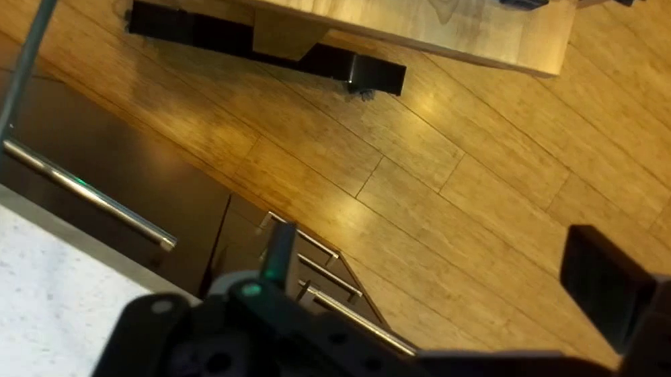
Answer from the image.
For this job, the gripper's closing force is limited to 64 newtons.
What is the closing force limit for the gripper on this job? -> The closing force limit is 64 newtons.
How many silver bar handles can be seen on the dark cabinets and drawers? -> Four
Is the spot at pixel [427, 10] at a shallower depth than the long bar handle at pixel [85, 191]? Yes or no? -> No.
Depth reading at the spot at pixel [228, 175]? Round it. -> 1.3 meters from the camera.
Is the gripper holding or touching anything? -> No, the gripper does not appear to be holding anything.
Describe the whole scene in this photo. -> The camera looks down at a tilted angle over a wood plank floor, with dark cabinets and silver bar handles on the left below a pale speckled countertop. A light wooden top with a black base sits at the upper edge. Blurry dark parts of the gripper show along the bottom and right.
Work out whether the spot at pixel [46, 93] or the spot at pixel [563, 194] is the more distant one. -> Farther: the spot at pixel [563, 194]
